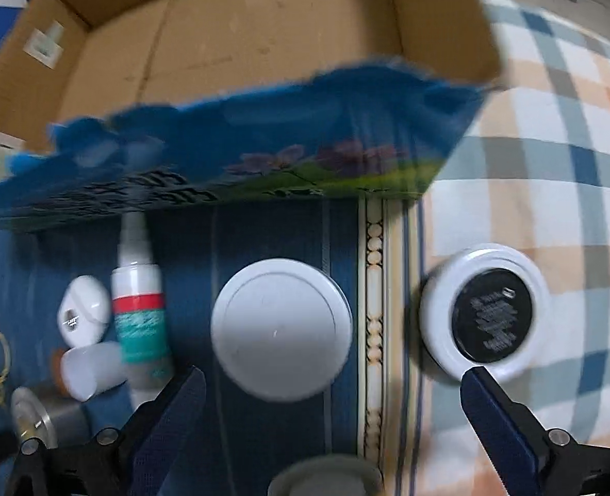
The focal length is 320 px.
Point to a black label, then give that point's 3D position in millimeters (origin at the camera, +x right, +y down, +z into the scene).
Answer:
[487,313], at (91, 31, 138)

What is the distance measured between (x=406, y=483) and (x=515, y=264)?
0.144 m

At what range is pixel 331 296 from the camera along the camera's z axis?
0.146 m

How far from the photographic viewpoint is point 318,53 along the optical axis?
0.184 m

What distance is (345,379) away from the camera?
6.32 inches

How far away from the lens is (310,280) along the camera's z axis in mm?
148

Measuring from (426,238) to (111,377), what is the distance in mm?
210

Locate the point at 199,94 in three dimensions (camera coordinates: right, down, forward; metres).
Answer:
(-0.075, -0.107, 0.195)

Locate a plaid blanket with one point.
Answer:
[593,186]

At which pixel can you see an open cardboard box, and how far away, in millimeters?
[232,57], 195 millimeters

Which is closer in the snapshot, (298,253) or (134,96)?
(298,253)

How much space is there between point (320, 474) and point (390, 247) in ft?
0.434

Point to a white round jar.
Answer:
(282, 328)

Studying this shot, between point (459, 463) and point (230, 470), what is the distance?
14.4 cm

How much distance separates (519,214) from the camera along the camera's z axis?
0.512 feet

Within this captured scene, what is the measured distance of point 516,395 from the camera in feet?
0.467

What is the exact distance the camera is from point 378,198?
164 mm

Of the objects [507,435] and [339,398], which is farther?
[339,398]

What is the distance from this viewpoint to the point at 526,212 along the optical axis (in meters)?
0.155

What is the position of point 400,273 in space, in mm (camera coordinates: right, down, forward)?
(51, 13, 163)

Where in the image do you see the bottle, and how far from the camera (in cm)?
[139,310], 16.2 cm

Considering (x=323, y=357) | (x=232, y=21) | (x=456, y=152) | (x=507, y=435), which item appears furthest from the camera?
(x=232, y=21)
